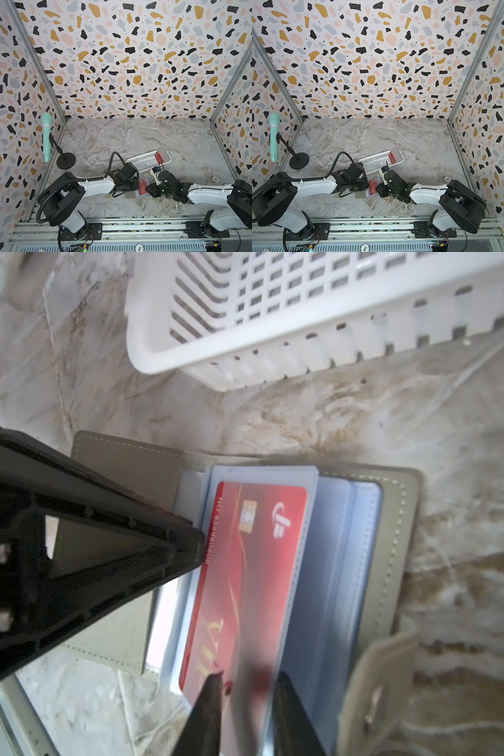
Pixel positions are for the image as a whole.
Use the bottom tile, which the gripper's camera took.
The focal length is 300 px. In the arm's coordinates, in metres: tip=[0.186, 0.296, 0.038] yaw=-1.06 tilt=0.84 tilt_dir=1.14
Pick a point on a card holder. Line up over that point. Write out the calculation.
Card holder: pixel (392, 540)
Going straight down, the gripper lands at: (252, 688)
Error right in the picture ≈ 0.042 m
Error up in the picture ≈ 0.044 m
Picture right, in the arm's axes = (cos(yaw), sin(yaw)) = (cos(-1.06), sin(-1.06)) = (0.489, -0.872)
Picture up, in the arm's axes = (-sin(yaw), cos(yaw)) = (0.872, 0.489)
Move = error right × picture right + error up × picture up = 0.042 × (0.489, -0.872) + 0.044 × (0.872, 0.489) = (0.059, -0.015) m
Goal = tip + move = (0.186, 0.296) + (0.059, -0.015) = (0.245, 0.281) m
Distance to move = √(0.059² + (-0.015)²) = 0.061 m
Lined up already (within 0.02 m)? 0.061 ≥ 0.02, so no
